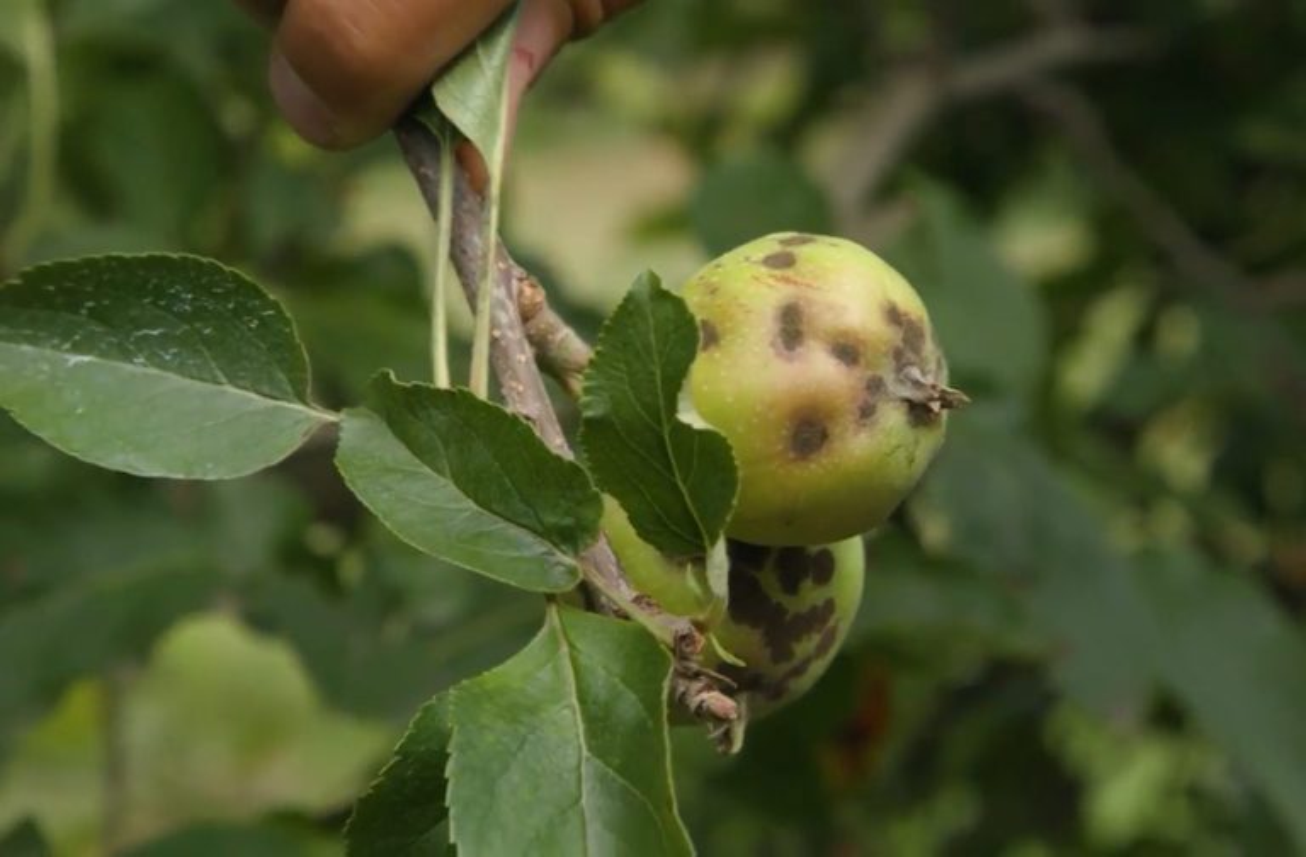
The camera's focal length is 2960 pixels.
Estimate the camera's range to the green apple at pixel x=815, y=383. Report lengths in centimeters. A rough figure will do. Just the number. 40
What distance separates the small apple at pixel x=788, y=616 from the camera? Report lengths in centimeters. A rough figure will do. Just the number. 42
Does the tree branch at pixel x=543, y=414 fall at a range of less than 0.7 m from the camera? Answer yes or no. Yes.
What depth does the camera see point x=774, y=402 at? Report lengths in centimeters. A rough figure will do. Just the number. 40
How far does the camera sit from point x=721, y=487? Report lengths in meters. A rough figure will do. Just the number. 0.38
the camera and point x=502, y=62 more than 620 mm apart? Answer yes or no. No.
